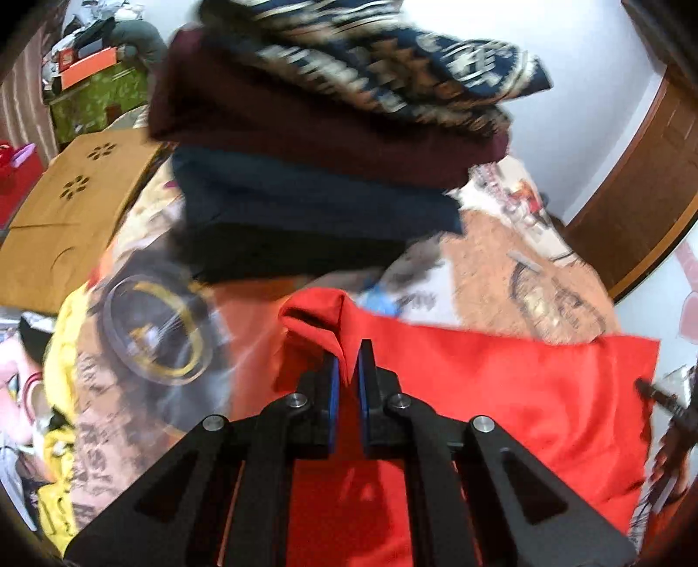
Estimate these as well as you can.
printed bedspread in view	Yes
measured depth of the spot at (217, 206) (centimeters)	15.8
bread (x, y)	Not visible
